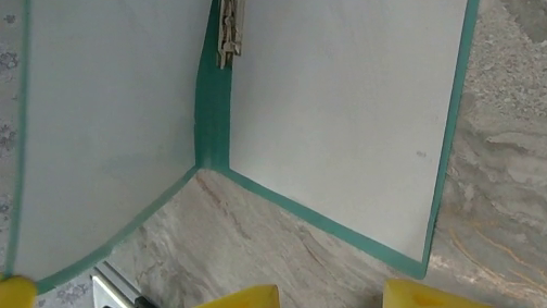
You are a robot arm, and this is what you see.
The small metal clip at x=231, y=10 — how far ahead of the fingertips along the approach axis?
Estimated 31.7 cm.
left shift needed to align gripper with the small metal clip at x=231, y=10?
yes
